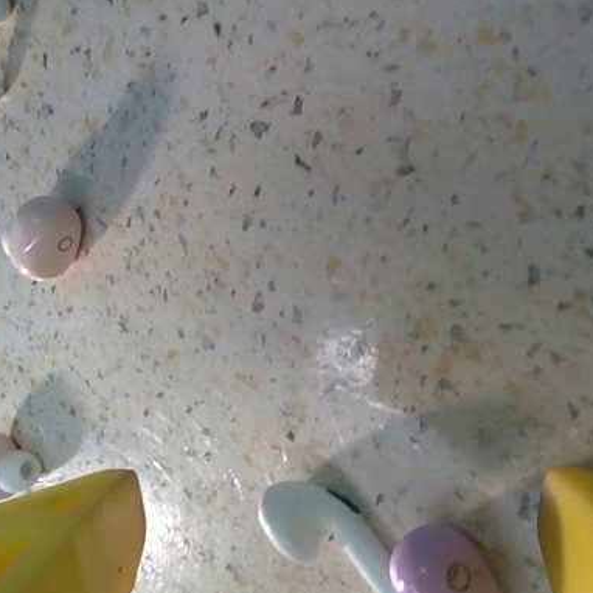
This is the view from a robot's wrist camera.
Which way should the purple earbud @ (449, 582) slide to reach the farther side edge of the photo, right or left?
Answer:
Left
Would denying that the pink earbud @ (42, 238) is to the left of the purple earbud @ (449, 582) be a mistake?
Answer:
Yes
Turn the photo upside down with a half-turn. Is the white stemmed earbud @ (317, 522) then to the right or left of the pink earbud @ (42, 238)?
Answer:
Left
